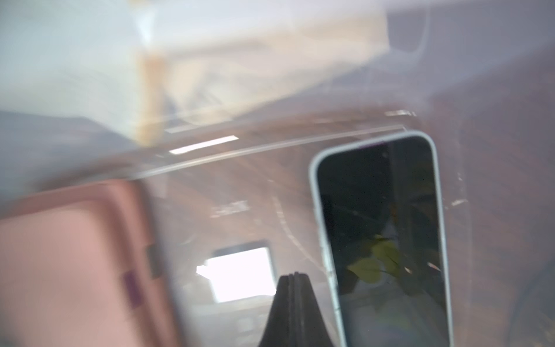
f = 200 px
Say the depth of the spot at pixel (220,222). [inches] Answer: Approximately 5.4 in
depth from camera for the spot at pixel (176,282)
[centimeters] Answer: Approximately 14.0 cm
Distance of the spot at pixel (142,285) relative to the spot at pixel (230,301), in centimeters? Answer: Approximately 5.9 cm
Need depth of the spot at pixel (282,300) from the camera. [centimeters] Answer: Approximately 7.7 cm
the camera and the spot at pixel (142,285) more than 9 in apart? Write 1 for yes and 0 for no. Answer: 0
